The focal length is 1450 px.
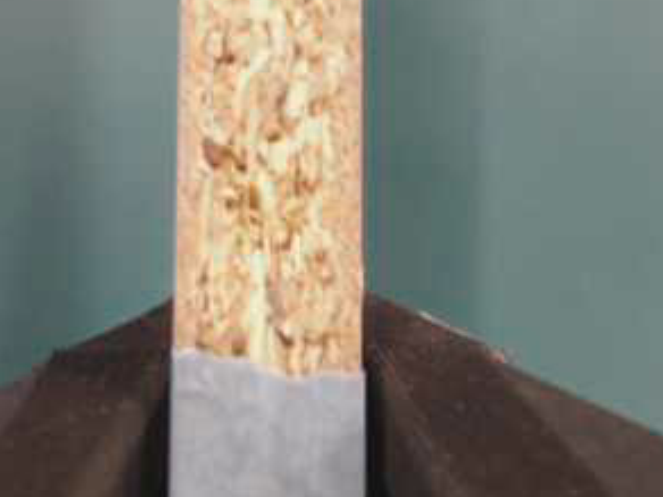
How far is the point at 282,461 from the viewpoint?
5.02 inches

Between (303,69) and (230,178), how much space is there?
12 mm

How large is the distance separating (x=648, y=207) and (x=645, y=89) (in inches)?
0.73

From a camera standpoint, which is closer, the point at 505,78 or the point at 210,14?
the point at 210,14

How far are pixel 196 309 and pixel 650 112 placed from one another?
4.52 inches

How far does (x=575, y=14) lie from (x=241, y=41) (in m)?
0.10

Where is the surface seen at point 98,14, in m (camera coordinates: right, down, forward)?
(-0.036, -0.036, 0.221)

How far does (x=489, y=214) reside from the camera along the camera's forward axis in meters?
0.22

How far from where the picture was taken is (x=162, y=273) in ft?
0.70

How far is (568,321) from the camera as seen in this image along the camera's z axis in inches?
8.52

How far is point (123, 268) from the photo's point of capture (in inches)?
8.38

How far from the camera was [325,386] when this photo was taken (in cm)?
12.9

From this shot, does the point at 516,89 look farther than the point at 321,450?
Yes

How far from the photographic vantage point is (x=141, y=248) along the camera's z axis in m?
0.21

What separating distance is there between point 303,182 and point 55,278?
8.8 cm

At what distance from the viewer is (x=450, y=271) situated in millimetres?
217

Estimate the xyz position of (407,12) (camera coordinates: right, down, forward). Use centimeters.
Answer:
(1.2, -3.6, 22.4)

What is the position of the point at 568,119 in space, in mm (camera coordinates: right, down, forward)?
(36, -20, 223)

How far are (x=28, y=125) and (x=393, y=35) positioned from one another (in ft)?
0.19

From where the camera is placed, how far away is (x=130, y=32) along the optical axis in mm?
221
